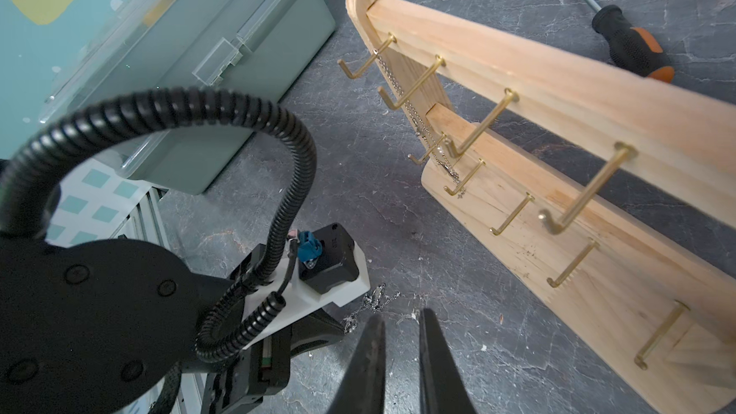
Does dragging the light-wood jewelry display stand located at 698,341 rightward take it away from the middle of the image?
a) no
b) yes
b
Suppose a robot must pull the light-wood jewelry display stand located at 698,341, not push it, so it lines up with the image centre. Which side of the light-wood jewelry display stand located at 698,341 should the gripper hold, right or left?
a) left
b) right
a
To approach the screwdriver located at 636,51 from its side facing away from the gripper, should you come in from the left or right, in the camera's view?
a) right
b) left
a
